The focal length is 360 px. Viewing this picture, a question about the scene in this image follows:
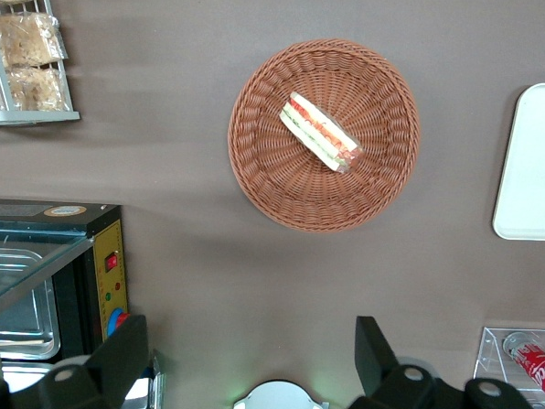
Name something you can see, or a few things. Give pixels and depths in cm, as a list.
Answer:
- basket [269,171]: 60.2 cm
- tray [539,166]: 59.4 cm

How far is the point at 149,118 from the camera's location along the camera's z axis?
60.1 centimetres

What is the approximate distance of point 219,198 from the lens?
0.632 meters

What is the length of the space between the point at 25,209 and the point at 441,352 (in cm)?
81.0

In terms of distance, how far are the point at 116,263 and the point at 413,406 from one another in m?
0.631

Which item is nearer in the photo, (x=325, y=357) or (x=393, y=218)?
(x=393, y=218)

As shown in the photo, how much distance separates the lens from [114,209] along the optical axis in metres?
0.619

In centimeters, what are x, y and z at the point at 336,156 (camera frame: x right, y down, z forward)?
(8.5, -6.5, 47.6)

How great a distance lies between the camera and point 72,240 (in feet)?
1.727

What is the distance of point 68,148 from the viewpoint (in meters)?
0.619

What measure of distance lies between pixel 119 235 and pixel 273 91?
0.371 metres

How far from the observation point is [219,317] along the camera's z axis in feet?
2.280

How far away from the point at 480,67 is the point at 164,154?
1.771 feet

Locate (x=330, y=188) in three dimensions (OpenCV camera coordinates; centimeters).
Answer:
(9.9, -2.8, 60.4)

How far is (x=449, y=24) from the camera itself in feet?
1.790

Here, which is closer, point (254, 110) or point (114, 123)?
point (254, 110)

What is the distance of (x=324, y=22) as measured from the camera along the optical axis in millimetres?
552

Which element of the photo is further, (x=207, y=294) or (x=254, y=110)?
(x=207, y=294)
